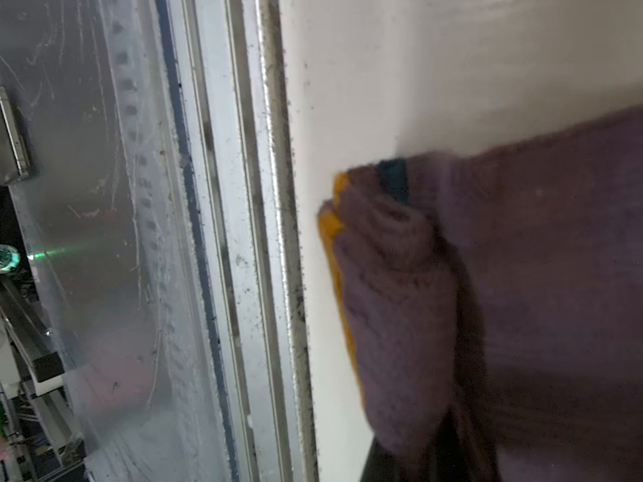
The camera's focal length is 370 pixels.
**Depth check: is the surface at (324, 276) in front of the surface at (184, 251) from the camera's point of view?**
Yep.

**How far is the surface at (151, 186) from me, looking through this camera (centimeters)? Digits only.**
21

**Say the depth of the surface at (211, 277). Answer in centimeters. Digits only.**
19

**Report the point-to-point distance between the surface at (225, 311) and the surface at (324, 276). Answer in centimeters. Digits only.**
8

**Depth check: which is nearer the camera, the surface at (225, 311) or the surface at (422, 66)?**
surface at (422, 66)

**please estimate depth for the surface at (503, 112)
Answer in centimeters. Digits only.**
7

